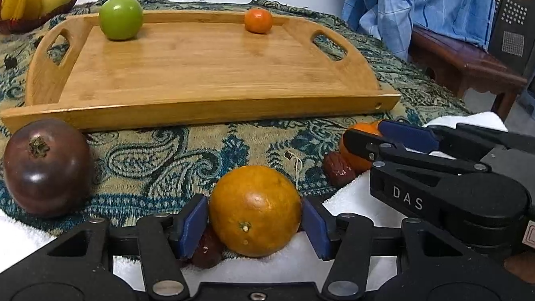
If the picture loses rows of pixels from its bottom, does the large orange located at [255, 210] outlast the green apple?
no
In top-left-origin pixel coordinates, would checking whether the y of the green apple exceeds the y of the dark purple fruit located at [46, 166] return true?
no
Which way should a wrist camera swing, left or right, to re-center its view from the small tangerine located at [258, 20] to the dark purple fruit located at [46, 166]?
left
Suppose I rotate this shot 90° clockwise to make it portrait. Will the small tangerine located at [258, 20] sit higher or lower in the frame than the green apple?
lower
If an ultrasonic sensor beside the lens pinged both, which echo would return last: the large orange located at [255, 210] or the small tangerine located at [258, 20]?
the small tangerine
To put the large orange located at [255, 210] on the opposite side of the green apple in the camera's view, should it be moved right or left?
left
